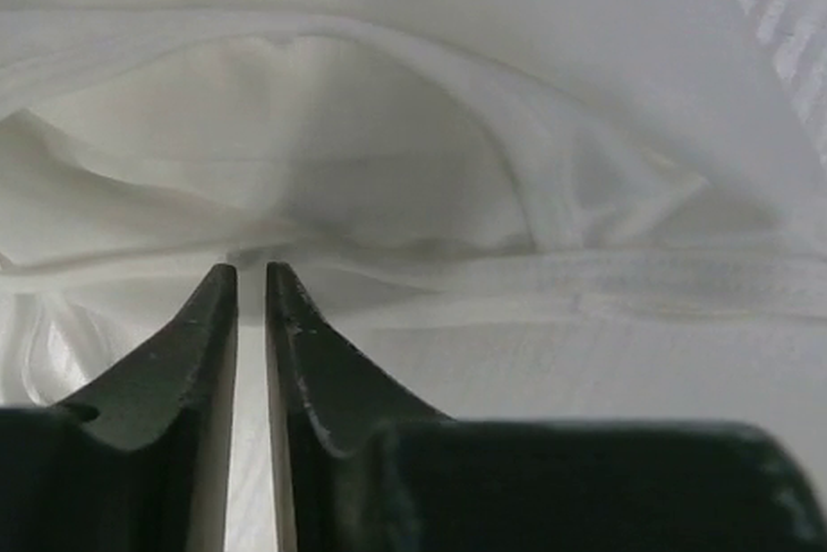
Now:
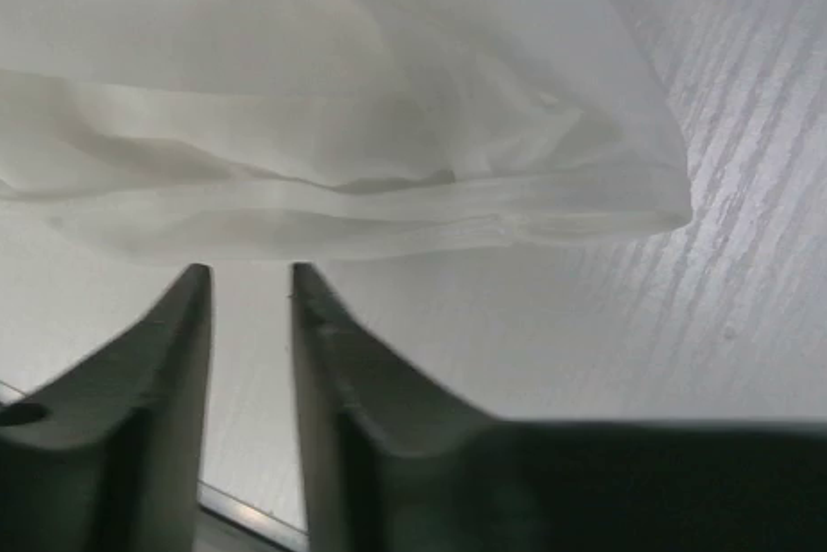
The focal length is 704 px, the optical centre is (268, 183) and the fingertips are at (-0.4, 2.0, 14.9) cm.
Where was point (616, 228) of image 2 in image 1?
[736, 316]
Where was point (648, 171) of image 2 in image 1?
[803, 264]
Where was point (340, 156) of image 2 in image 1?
[398, 217]
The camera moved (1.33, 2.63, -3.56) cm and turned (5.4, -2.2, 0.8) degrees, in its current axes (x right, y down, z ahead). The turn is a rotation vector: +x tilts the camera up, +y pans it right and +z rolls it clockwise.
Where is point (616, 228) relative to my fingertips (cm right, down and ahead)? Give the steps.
In image 1: (736, 316)
Lens distortion: small
Corrected for the turn = (736, 316) rotated by (-5.4, 2.2, -0.8) degrees = (790, 384)
Shift in x = 790 − 616 = 174 px
Pixels from centre = 790 − 268 = 522 px
Depth = (focal length × move right − pixels from centre × move ahead) ÷ shift = (704 × 1.33 − 522 × (-3.56)) ÷ 174 = (936.32 − (-1858.32)) ÷ 174 = 2794.64 ÷ 174 = 16.1 cm
Right of the camera = (x − centre x) × depth ÷ focal length = (616 − 268) × 16.1 ÷ 704 = 8.0 cm
Down from the camera = (y − centre y) × depth ÷ focal length = (228 − 183) × 16.1 ÷ 704 = 1.0 cm
Offset = (right, down, depth) − fingertips = (8.0, 1.0, 16.1) − (-0.4, 2.0, 14.9) = (8.4, -1.0, 1.2) cm
Is that point where the fingertips would close? no
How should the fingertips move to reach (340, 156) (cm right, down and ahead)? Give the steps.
In image 1: (398, 217)
Lens distortion: small
Corrected for the turn = (398, 217) rotated by (-5.4, 2.2, -0.8) degrees = (428, 283)
Shift in y = 283 − 156 = 127 px
Pixels from centre = 283 − 183 = 100 px
Depth = (focal length × move down − pixels from centre × move ahead) ÷ shift = (704 × 2.63 − 100 × (-3.56)) ÷ 127 = (1851.52 − (-356)) ÷ 127 = 2207.52 ÷ 127 = 17.4 cm
Right of the camera = (x − centre x) × depth ÷ focal length = (340 − 268) × 17.4 ÷ 704 = 1.8 cm
Down from the camera = (y − centre y) × depth ÷ focal length = (156 − 183) × 17.4 ÷ 704 = -0.7 cm
Offset = (right, down, depth) − fingertips = (1.8, -0.7, 17.4) − (-0.4, 2.0, 14.9) = (2.2, -2.7, 2.5) cm
Is that point where the fingertips would close? no
